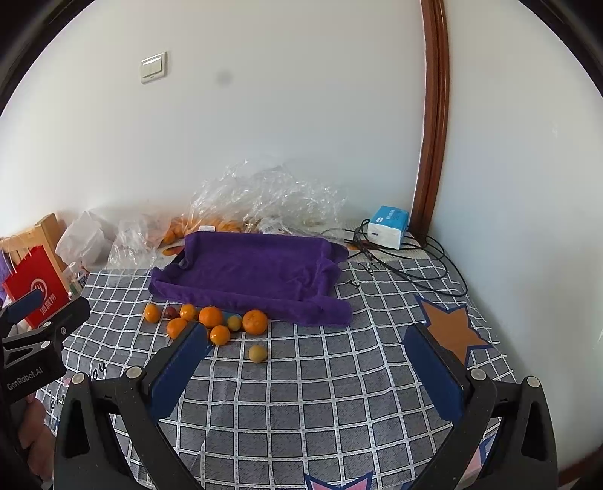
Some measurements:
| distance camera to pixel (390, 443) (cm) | 20.2 |
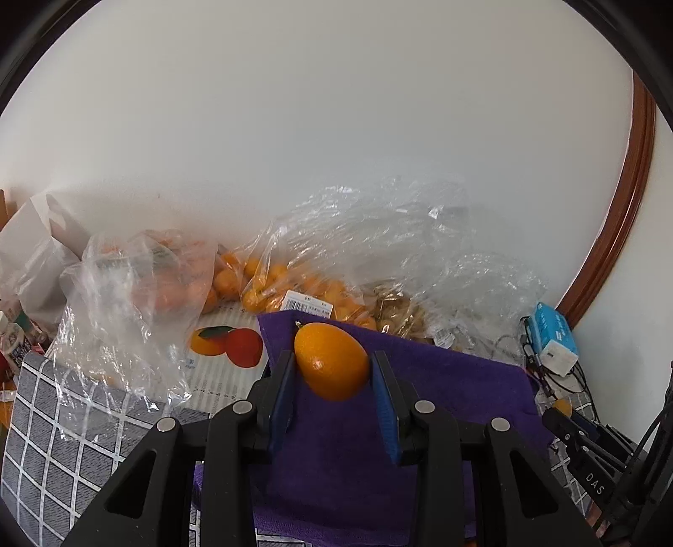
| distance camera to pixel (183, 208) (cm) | 31.4 |
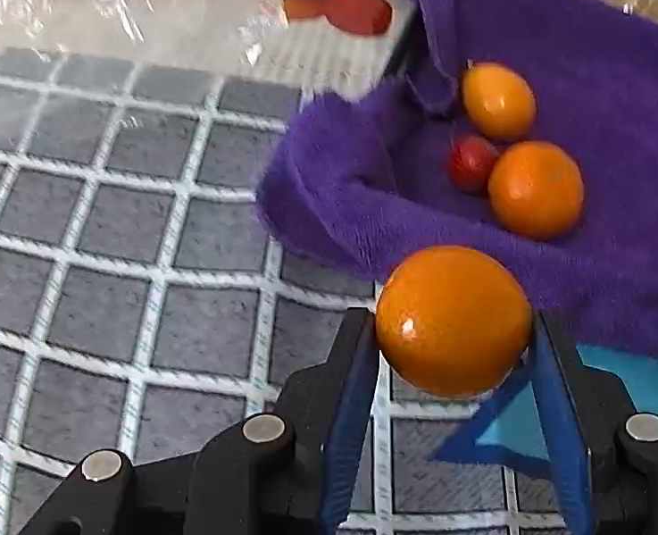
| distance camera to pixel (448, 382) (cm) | 10.8 |
